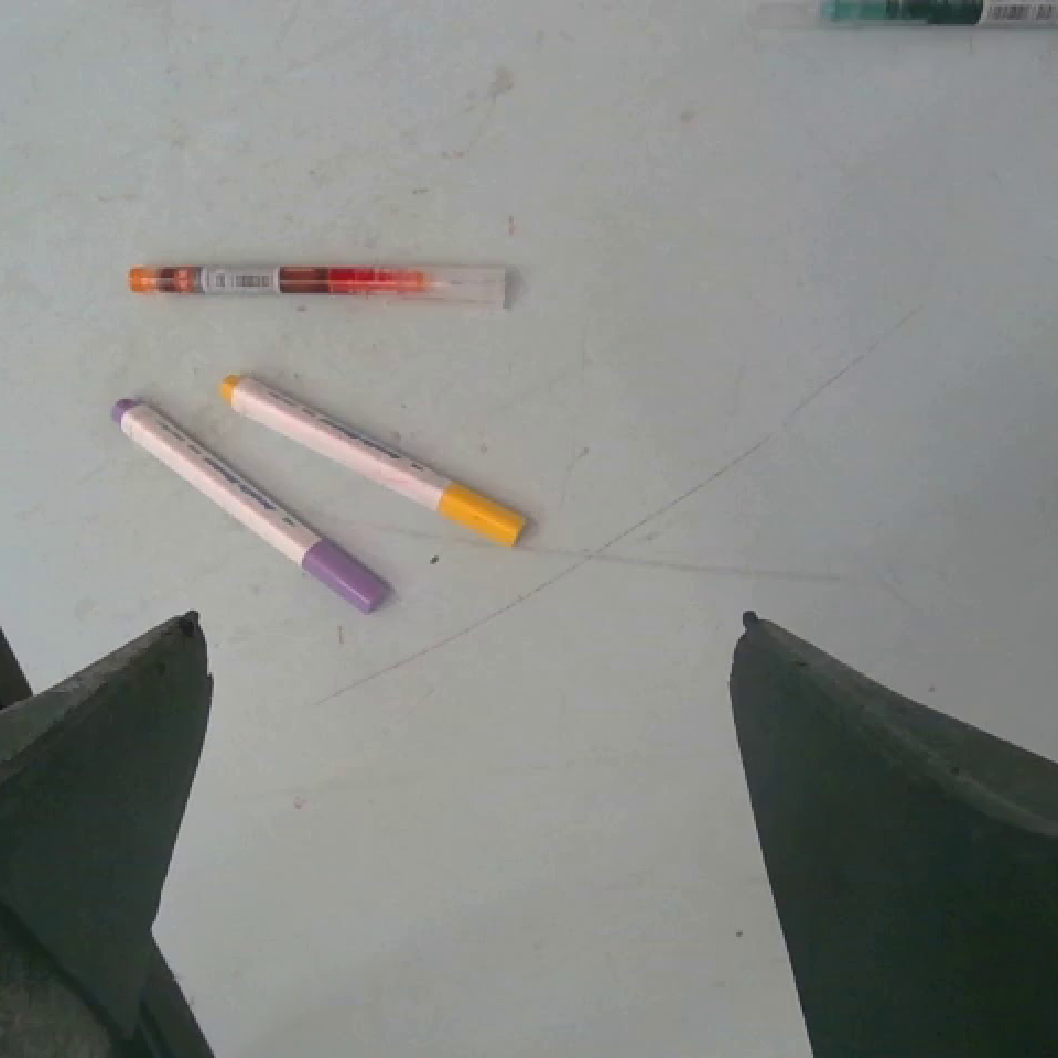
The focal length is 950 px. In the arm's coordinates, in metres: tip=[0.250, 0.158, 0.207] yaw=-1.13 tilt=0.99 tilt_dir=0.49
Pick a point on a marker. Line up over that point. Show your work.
Marker: at (148, 428)
Going straight down, the gripper lands at: (506, 625)
Gap right in the image ≈ -0.132 m
Gap up in the image ≈ 0.071 m
Image right, in the arm's axes = (cos(yaw), sin(yaw)) = (cos(-1.13), sin(-1.13)) = (0.427, -0.904)
Image up, in the arm's axes = (-sin(yaw), cos(yaw)) = (0.904, 0.427)
Move = gap right × image right + gap up × image up = -0.132 × (0.427, -0.904) + 0.071 × (0.904, 0.427) = (0.008, 0.150) m
Target = tip + move = (0.250, 0.158) + (0.008, 0.150) = (0.258, 0.308) m
Distance to move = √(0.008² + 0.150²) = 0.150 m
Already lined up (within 0.02 m)? 0.150 ≥ 0.02, so no
